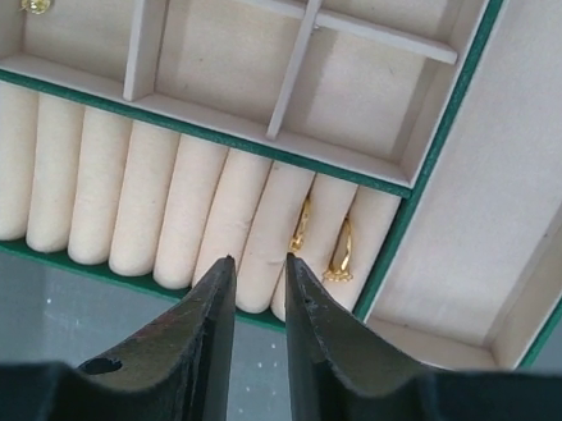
Depth-wise, the spot at pixel column 105, row 18 or the spot at pixel column 256, row 381: which comes first?
Answer:
the spot at pixel column 105, row 18
Of the two, the spot at pixel column 156, row 19 and the spot at pixel column 74, row 210, which is closest to the camera?
Answer:
the spot at pixel column 156, row 19
Given 0.3 m, is the spot at pixel column 314, row 230 nearer the camera than that? (Y/N)
Answer:
Y
depth from camera for the spot at pixel column 492, row 15
Answer:
~0.140 m
Could you tell me how far apart the spot at pixel column 314, row 230 and the spot at pixel column 74, row 210 really are?
Answer:
~0.087 m
how far apart the spot at pixel column 156, row 19 and the spot at pixel column 105, row 18
Answer:
~0.021 m
